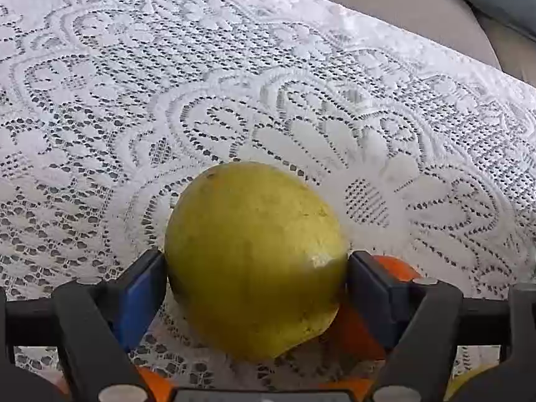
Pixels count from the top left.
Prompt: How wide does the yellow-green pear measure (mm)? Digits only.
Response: 55

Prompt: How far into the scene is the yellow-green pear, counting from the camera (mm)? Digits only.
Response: 127

